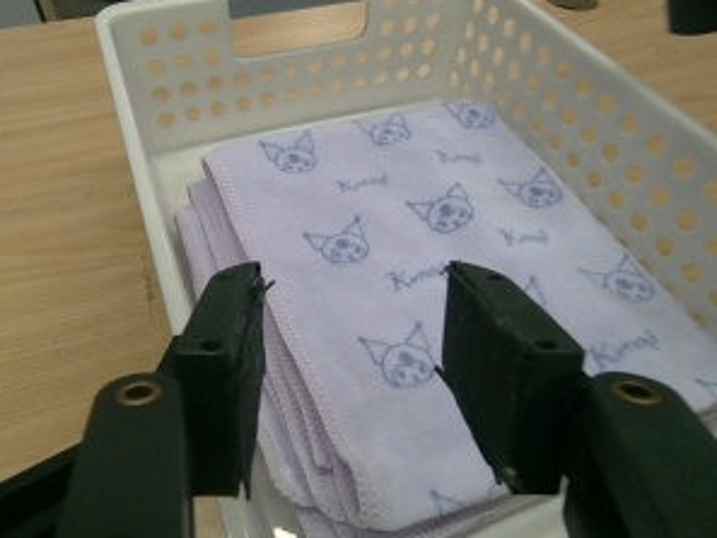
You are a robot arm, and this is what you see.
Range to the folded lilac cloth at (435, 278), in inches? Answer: Approx. 9.0 in
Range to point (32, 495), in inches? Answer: Approx. 2.3 in
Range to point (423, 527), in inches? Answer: Approx. 6.7 in
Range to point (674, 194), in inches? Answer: Approx. 9.0 in
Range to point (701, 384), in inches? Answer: Approx. 8.4 in
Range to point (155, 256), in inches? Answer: Approx. 5.9 in
